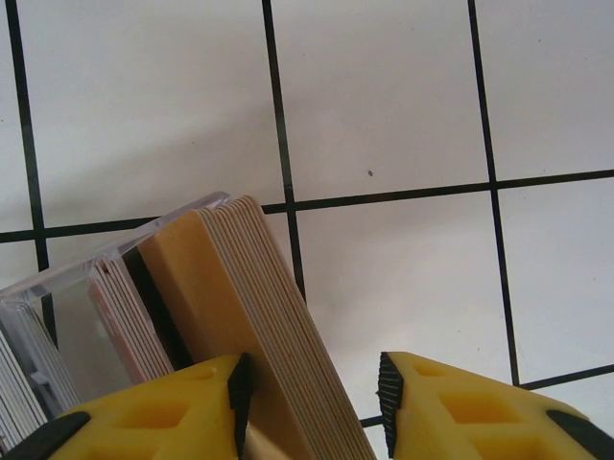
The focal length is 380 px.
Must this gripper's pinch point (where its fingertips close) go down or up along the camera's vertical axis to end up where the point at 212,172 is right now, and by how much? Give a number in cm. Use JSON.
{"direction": "up", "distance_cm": 6.0}

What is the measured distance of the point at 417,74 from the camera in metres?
0.177

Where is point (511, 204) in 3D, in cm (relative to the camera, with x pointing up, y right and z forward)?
(1.4, 10.1, 18.5)

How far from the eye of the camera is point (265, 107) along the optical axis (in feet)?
0.537

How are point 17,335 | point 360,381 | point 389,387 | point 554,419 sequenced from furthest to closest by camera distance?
1. point 360,381
2. point 17,335
3. point 389,387
4. point 554,419

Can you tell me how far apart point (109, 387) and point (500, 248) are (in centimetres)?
18.4

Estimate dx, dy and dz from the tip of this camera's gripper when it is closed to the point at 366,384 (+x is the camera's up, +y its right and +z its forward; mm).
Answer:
(-33, 25, 77)

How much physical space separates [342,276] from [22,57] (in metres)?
0.156

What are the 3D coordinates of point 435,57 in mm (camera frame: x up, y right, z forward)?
(84, 61, 179)

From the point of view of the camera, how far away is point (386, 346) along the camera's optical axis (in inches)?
6.77

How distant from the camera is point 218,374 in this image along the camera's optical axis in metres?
0.078

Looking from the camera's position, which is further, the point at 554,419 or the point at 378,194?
the point at 378,194

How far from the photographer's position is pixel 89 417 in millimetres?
63

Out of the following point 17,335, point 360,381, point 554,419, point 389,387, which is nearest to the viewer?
point 554,419

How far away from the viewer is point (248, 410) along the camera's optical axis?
9.3cm

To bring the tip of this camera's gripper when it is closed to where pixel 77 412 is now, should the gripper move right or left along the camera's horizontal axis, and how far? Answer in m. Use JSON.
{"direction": "left", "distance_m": 0.042}

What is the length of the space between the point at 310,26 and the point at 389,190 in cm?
8.1

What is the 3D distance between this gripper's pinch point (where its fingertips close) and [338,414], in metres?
0.012

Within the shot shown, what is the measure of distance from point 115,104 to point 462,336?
18.4 centimetres

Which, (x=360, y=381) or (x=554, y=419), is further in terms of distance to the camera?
(x=360, y=381)

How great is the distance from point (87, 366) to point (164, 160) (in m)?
0.088

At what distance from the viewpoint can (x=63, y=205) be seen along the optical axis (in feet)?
0.487

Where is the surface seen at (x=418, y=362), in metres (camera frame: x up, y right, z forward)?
(-0.028, 0.024, 0.082)

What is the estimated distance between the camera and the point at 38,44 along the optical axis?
14.8cm

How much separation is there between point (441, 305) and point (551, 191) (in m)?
0.082

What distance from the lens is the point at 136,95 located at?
6.07 inches

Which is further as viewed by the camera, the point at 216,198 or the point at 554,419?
the point at 216,198
